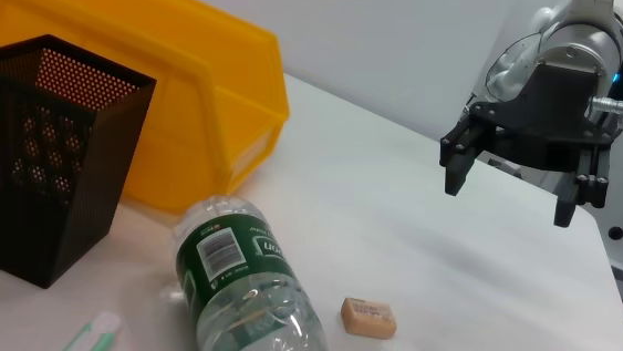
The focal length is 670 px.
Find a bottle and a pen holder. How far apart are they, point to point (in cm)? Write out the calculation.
Bottle: at (251, 312), depth ≈ 33.3 cm
Pen holder: at (72, 105), depth ≈ 33.6 cm
Difference in the image plane ≈ 13.5 cm
Depth difference = 33.6 − 33.3 = 0.3 cm
Total distance = √(difference in the image plane² + depth difference²) = √(13.5² + 0.3²) = 13.5 cm
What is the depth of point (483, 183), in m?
0.788
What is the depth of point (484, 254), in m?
0.616
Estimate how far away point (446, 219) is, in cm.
65.4
